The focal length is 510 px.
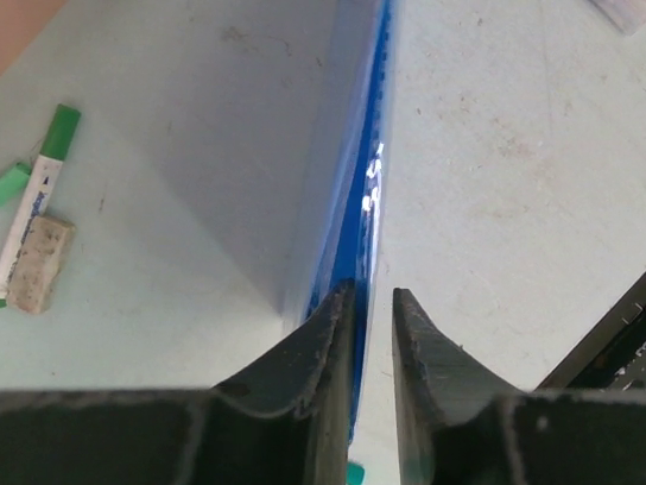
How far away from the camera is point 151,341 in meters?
0.312

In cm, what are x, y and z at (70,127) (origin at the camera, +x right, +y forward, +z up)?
(-14.1, 30.3, 6.5)

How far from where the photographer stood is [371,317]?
296 mm

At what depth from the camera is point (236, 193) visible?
0.301 m

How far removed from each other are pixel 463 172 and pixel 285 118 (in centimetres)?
10.6

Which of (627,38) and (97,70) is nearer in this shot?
(627,38)

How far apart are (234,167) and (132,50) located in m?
0.088

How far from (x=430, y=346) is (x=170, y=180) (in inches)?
9.48

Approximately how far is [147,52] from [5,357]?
198 millimetres

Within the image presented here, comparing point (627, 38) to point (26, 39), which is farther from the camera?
point (26, 39)

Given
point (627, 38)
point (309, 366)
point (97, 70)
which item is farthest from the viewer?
point (97, 70)

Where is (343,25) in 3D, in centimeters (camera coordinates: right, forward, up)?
(1.2, 28.7, 12.3)

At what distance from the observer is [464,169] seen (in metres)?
0.284

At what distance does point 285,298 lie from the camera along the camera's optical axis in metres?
0.301

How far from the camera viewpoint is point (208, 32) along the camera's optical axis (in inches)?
11.66

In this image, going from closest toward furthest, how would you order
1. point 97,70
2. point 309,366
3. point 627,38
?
point 309,366 → point 627,38 → point 97,70

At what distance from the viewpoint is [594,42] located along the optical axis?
271 mm

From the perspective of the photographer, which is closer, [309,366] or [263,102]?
[309,366]

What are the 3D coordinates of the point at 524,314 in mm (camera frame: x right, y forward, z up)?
(117, 286, -42)

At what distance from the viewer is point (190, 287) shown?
307 millimetres

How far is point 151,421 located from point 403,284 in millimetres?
265

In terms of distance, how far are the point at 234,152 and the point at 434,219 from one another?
121 millimetres

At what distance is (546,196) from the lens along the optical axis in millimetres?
280
